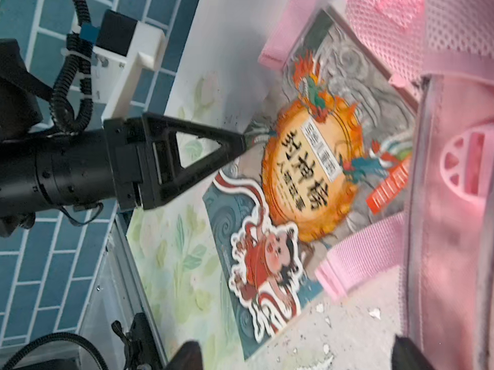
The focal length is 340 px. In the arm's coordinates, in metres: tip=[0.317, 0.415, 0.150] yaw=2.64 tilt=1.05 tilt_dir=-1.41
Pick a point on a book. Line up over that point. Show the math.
Book: at (321, 181)
Where the gripper would land: (416, 326)
Offset right in the picture ~ -0.087 m
Offset up in the picture ~ 0.079 m
Picture right, in the arm's axes = (cos(yaw), sin(yaw)) = (cos(2.64), sin(2.64)) = (-0.877, 0.481)
Picture up, in the arm's axes = (-sin(yaw), cos(yaw)) = (-0.481, -0.877)
Move = offset right * picture right + offset up * picture up = -0.087 * (-0.877, 0.481) + 0.079 * (-0.481, -0.877) = (0.038, -0.111) m
Target = tip + move = (0.317, 0.415) + (0.038, -0.111) = (0.355, 0.304) m
Length of the move = sqrt(0.038**2 + (-0.111)**2) = 0.117 m
Already lined up (within 0.02 m)? 0.117 >= 0.02, so no
